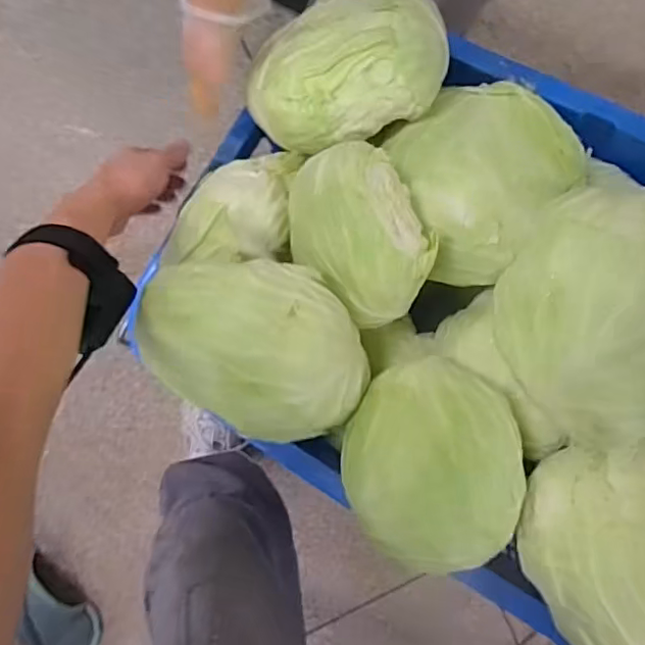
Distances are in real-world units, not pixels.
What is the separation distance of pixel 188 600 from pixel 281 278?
273mm

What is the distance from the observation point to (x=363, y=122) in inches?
20.27

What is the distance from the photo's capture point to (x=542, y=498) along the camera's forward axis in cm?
45.8

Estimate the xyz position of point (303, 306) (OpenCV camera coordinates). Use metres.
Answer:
(-0.012, -0.013, 0.454)

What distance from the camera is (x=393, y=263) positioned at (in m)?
0.47

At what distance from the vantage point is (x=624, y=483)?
0.42 m

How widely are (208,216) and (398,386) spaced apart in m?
0.23

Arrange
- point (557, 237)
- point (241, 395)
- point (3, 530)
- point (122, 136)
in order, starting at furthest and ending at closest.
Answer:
point (122, 136) → point (241, 395) → point (557, 237) → point (3, 530)

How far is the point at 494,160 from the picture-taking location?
1.643ft

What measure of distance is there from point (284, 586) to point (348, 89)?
48.0cm

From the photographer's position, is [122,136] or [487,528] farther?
[122,136]

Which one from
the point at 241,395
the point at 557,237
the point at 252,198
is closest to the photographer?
the point at 557,237

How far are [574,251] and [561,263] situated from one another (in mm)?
13

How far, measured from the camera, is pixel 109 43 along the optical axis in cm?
96.4

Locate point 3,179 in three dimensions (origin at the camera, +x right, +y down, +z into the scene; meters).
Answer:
(-0.502, -0.231, 0.971)

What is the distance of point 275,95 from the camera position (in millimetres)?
522

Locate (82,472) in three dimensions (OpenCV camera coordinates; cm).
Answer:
(-39.2, 24.6, 102.0)

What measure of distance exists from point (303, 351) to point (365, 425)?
100 millimetres

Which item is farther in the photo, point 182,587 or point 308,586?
point 308,586

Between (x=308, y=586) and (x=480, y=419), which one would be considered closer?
(x=480, y=419)

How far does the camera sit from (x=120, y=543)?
1.03m

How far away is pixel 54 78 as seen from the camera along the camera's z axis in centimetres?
95.2

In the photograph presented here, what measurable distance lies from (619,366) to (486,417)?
0.358 feet
